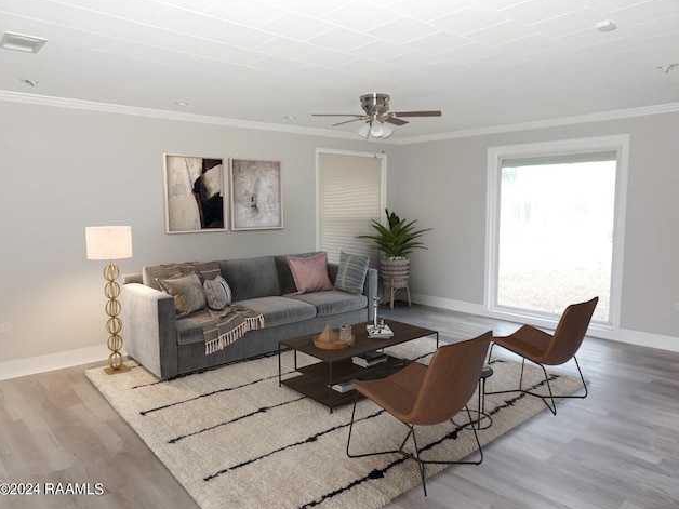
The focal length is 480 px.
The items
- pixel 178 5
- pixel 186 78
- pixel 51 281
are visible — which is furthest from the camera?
pixel 51 281

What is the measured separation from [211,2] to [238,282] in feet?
10.6

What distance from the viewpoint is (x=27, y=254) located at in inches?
168

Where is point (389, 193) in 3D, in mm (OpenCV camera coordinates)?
(777, -936, 7337)

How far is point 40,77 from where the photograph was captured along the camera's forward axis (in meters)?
3.63

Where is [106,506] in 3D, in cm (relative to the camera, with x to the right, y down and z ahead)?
(-117, 126, 239)

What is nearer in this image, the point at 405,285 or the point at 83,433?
the point at 83,433

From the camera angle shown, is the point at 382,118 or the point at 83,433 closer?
the point at 83,433

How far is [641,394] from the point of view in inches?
148

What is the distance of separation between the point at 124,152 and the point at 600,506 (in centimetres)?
477

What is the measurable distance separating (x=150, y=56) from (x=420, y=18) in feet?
5.86

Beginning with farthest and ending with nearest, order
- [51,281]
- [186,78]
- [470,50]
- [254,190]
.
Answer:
[254,190] > [51,281] > [186,78] > [470,50]

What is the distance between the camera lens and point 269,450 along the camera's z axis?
290 cm

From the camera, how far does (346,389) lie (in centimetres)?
359

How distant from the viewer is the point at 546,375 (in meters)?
3.84

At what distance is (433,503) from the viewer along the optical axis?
2.42m

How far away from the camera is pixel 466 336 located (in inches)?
211

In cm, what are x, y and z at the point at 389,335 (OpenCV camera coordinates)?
(41, 67, 392)

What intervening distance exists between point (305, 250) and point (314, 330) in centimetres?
153

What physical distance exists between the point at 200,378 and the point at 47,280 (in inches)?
68.9

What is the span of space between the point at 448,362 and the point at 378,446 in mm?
874

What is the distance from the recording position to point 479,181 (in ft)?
20.9

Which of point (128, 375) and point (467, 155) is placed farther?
point (467, 155)
